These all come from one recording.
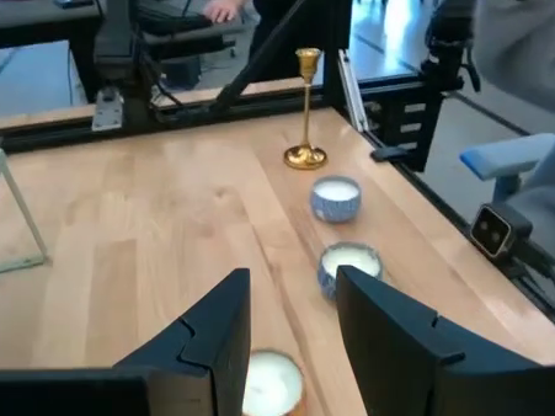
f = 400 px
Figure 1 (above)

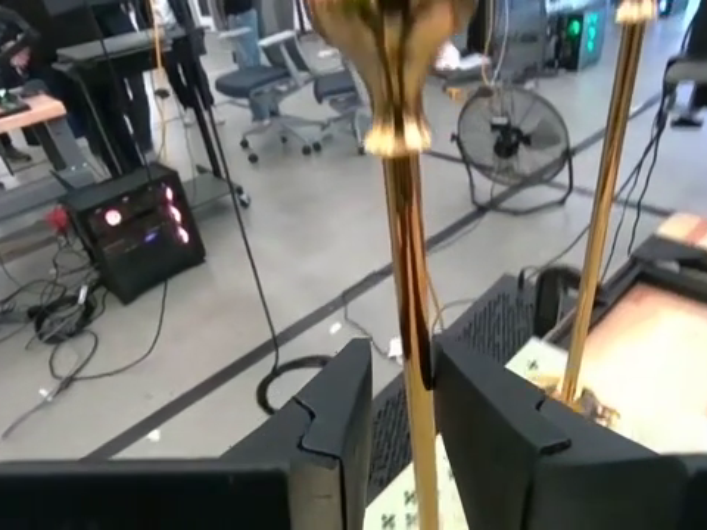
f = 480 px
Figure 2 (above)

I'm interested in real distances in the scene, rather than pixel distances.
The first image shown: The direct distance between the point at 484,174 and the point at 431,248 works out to five hundred three millimetres.
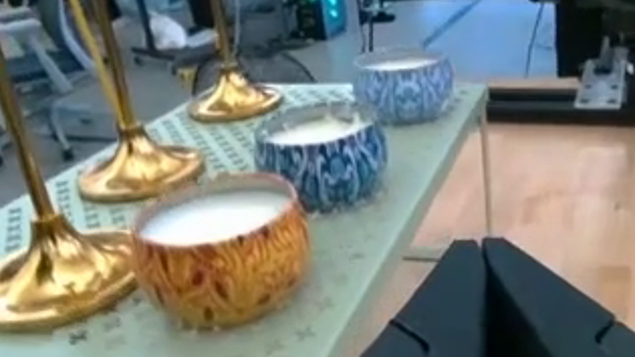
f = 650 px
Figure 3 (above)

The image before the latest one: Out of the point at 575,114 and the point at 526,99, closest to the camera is the point at 526,99.
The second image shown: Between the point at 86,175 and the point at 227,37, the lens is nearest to the point at 86,175.
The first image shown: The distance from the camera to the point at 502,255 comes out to four hundred twenty-four millimetres.
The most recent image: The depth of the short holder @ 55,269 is two hundred fifty-nine millimetres.
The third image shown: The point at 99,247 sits two hundred seventy-seven millimetres from the camera.
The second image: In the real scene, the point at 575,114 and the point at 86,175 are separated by three thousand sixteen millimetres, point to point.
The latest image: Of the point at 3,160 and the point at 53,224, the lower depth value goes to the point at 53,224.
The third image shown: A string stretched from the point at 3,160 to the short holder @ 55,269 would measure three thousand four hundred fifty-seven millimetres.
